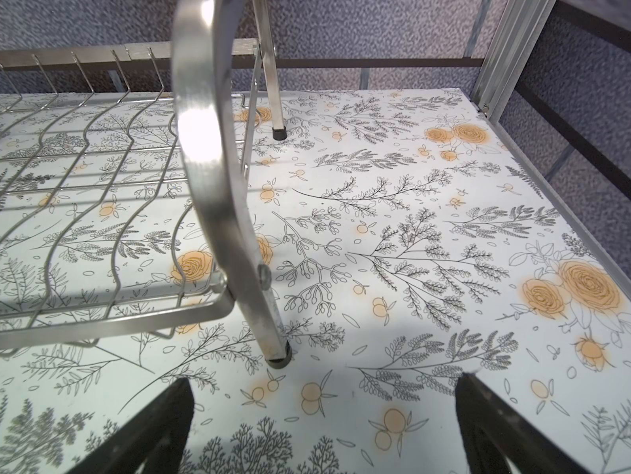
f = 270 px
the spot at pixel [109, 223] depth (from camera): 22.9 cm
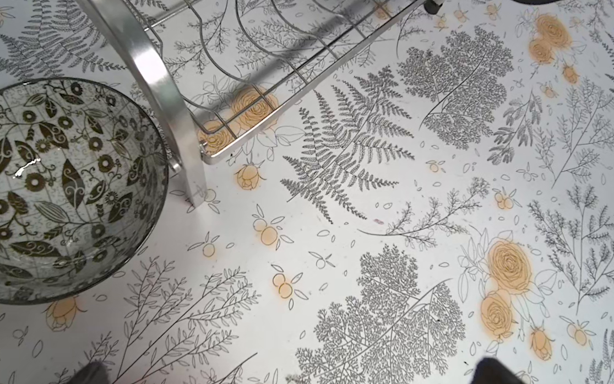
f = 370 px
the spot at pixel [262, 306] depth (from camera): 25.5 cm
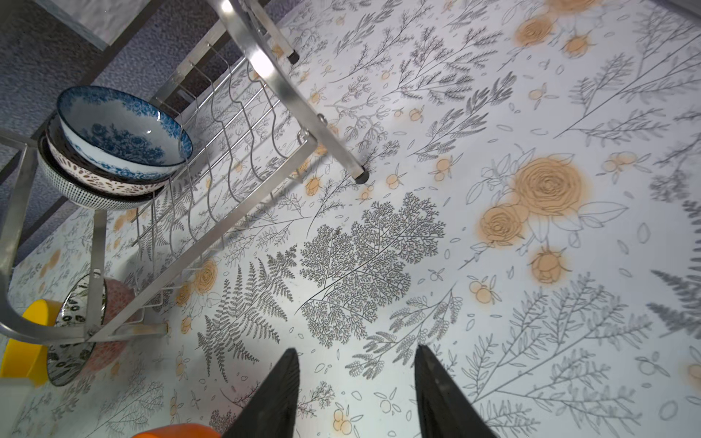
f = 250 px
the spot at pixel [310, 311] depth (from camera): 23.2 cm
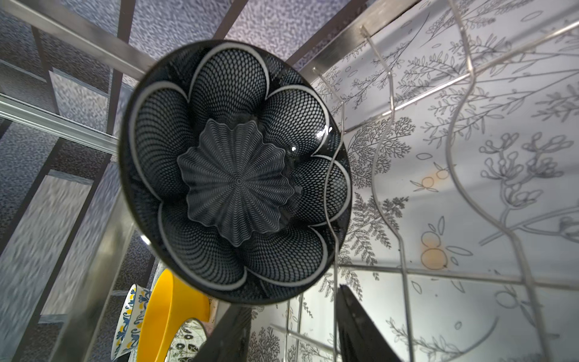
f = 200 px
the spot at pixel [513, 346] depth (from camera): 8.6 cm
